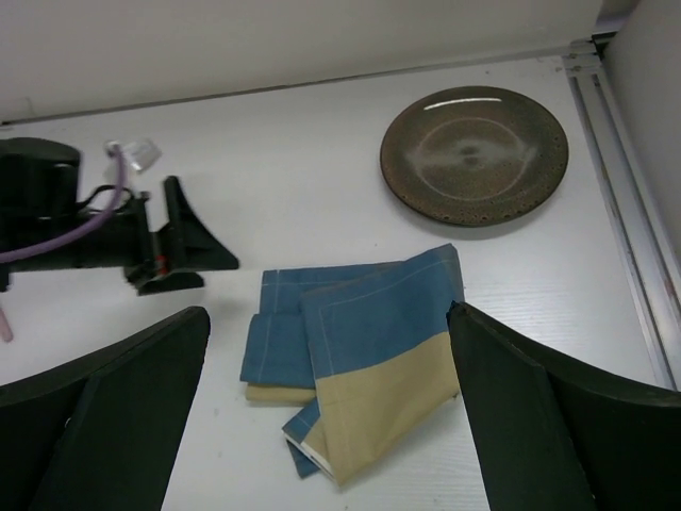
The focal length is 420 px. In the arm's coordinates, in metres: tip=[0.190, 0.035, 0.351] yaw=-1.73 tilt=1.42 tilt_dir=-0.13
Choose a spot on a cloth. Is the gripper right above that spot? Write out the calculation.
Cloth: pixel (384, 372)
Going straight down, the gripper lands at: (399, 435)
Error right in the image ≈ -0.011 m
Error up in the image ≈ 0.062 m
Image right, in the arm's axes = (cos(yaw), sin(yaw)) = (cos(-1.73), sin(-1.73)) = (-0.159, -0.987)
Image up, in the arm's axes = (-sin(yaw), cos(yaw)) = (0.987, -0.159)
Move = error right × image right + error up × image up = -0.011 × (-0.159, -0.987) + 0.062 × (0.987, -0.159) = (0.063, 0.001) m
Target = tip + move = (0.190, 0.035) + (0.063, 0.001) = (0.253, 0.036) m
Distance to move = √(0.063² + 0.001²) = 0.063 m
Lined up (within 0.02 m)? 0.063 ≥ 0.02, so no
